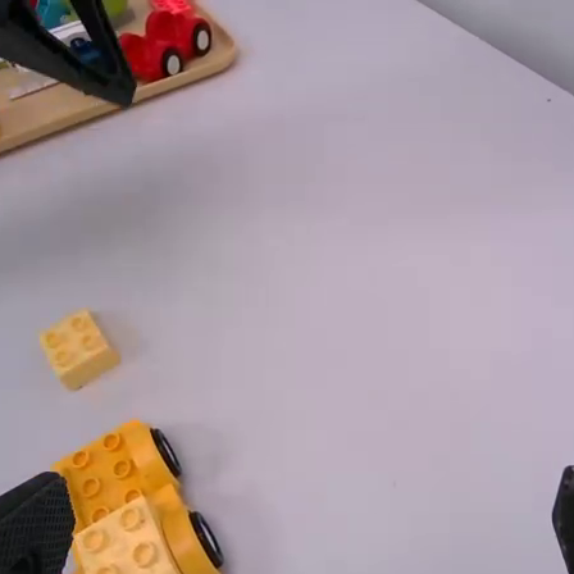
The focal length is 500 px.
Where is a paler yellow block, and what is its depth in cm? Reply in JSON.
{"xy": [80, 352], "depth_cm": 28.3}
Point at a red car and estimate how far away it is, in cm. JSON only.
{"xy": [176, 37], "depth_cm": 46.6}
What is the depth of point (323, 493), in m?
0.24
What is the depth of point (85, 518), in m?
0.23
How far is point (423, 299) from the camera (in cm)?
30.6
